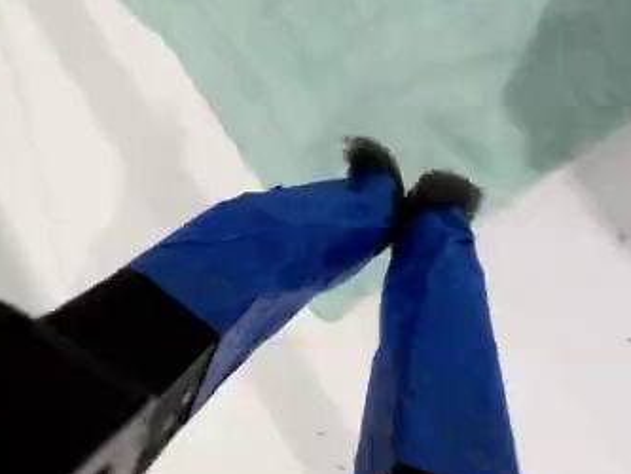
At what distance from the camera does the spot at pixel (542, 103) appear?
roughly 253 mm
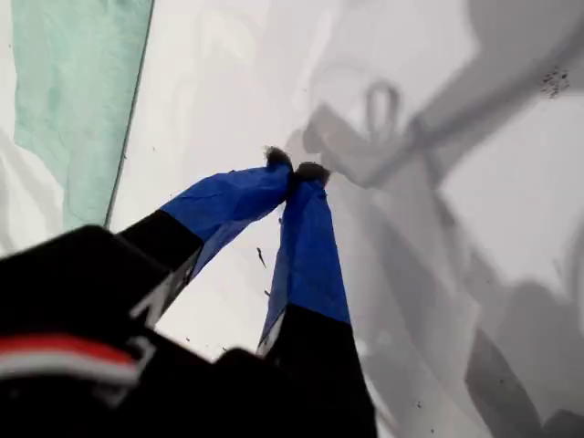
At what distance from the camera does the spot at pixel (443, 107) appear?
roughly 137 mm
